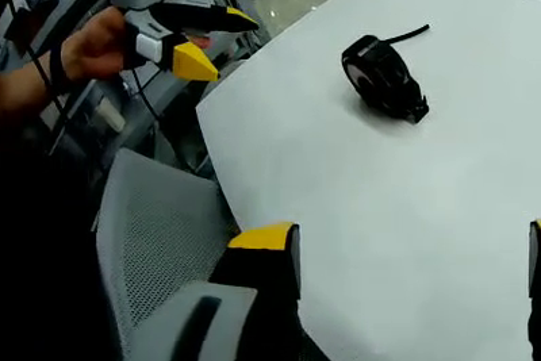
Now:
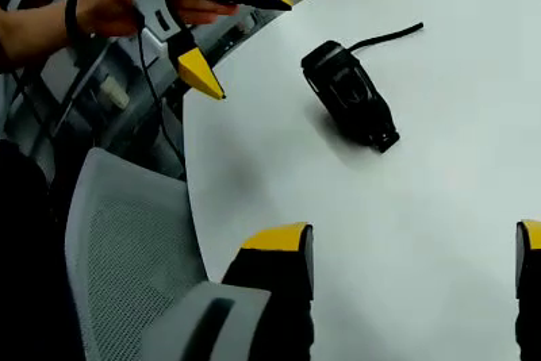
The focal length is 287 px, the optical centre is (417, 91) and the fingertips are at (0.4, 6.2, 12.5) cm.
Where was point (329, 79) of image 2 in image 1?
[374, 63]
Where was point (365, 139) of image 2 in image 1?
[402, 113]
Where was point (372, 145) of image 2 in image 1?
[408, 116]
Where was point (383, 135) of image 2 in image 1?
[416, 108]
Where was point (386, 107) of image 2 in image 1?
[417, 86]
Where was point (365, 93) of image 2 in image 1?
[403, 75]
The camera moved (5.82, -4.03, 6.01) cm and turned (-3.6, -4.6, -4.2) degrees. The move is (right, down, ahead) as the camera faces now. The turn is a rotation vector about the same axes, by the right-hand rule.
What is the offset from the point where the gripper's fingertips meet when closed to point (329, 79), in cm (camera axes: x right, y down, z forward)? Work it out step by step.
Same point in image 1: (374, 63)
Lens distortion: small
Without the rotation = (374, 63) rotated by (3.6, 4.6, 4.2) degrees = (400, 43)
Disparity in x = 400 - 329 = 71 px
Pixels from centre = 400 - 417 = -17 px
Depth = (focal length * move right - pixels from centre * move ahead) / disparity = (287 * 5.82 - (-17) * 6.01) / 71 = (1670.34 - (-102.17)) / 71 = 1772.51 / 71 = 25.0 cm
Right of the camera: about -7.9 cm
Down from the camera: about -1.1 cm
Offset = (right, down, depth) - fingertips = (-7.9, -1.1, 25.0) - (0.4, 6.2, 12.5) = (-8.3, -7.3, 12.5) cm
Is that point where the fingertips would close? no
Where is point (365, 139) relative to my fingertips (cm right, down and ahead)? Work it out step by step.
Same point in image 1: (402, 113)
Lens distortion: small
Without the rotation = (402, 113) rotated by (3.6, 4.6, 4.2) degrees = (424, 95)
Disparity in x = 424 - 365 = 59 px
Pixels from centre = 424 - 417 = 7 px
Depth = (focal length * move right - pixels from centre * move ahead) / disparity = (287 * 5.82 - 7 * 6.01) / 59 = (1670.34 - 42.07) / 59 = 1628.27 / 59 = 27.6 cm
Right of the camera: about -5.0 cm
Down from the camera: about 4.8 cm
Offset = (right, down, depth) - fingertips = (-5.0, 4.8, 27.6) - (0.4, 6.2, 12.5) = (-5.4, -1.4, 15.1) cm
Is that point where the fingertips would close? no
